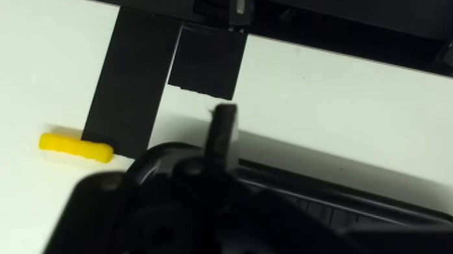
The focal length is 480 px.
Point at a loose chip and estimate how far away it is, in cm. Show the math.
Pixel: (75, 148)
Edge pixels: (40, 139), (113, 155)
Size in the image = sqrt((113 - 40)**2 + (155 - 139)**2) = 75 px
Physical size ~ 5.6 cm
Distance = focal length * physical size / size in the image = 480 * 5.6 / 75 = 35.8 cm
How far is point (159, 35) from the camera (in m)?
0.37
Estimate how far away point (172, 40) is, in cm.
37.0
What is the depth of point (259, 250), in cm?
8.4
